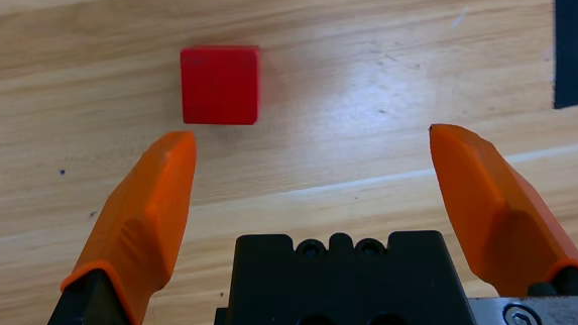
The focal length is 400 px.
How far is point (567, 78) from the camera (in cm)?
25.5
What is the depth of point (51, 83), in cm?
24.5
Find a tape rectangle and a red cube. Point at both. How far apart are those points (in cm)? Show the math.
Tape rectangle: at (570, 26), depth ≈ 24.7 cm
Red cube: at (221, 84), depth ≈ 20.8 cm
Gap across the image ≈ 21.6 cm
Depth gap = 24.7 - 20.8 = 3.9 cm
Distance = sqrt(gap across the image^2 + depth gap^2) = sqrt(21.6^2 + 3.9^2) = 21.9 cm
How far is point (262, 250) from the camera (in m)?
0.078
